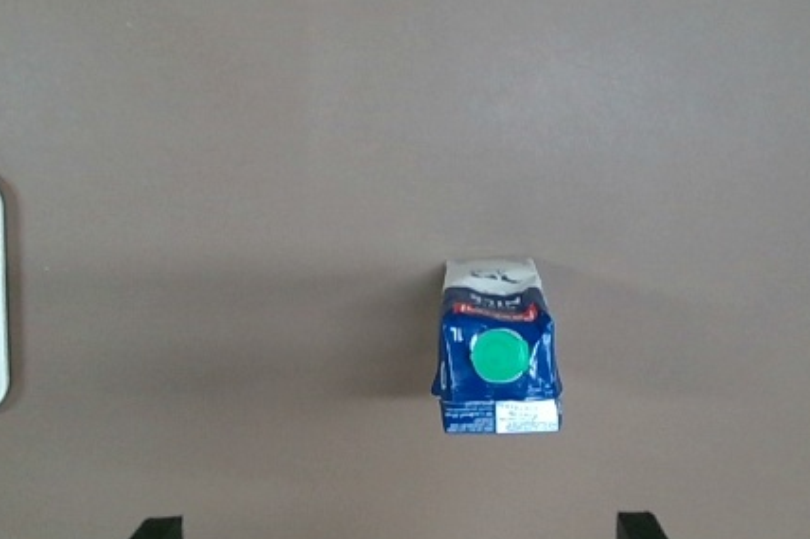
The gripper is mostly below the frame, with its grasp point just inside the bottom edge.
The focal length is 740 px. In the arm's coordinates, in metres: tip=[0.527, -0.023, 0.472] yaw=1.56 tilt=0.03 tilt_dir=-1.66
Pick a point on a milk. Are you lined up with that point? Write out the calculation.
Milk: pixel (500, 352)
Going straight down, the gripper lands at: (443, 279)
Error right in the image ≈ 0.036 m
Error up in the image ≈ -0.027 m
Image right, in the arm's axes = (cos(yaw), sin(yaw)) = (cos(1.56), sin(1.56)) = (0.011, 1.000)
Image up, in the arm's axes = (-sin(yaw), cos(yaw)) = (-1.000, 0.011)
Move = error right × image right + error up × image up = 0.036 × (0.011, 1.000) + (-0.027) × (-1.000, 0.011) = (0.027, 0.036) m
Goal = tip + move = (0.527, -0.023) + (0.027, 0.036) = (0.554, 0.013) m
Distance to move = √(0.027² + 0.036²) = 0.045 m
Lined up (within 0.02 m)? 0.045 ≥ 0.02, so no
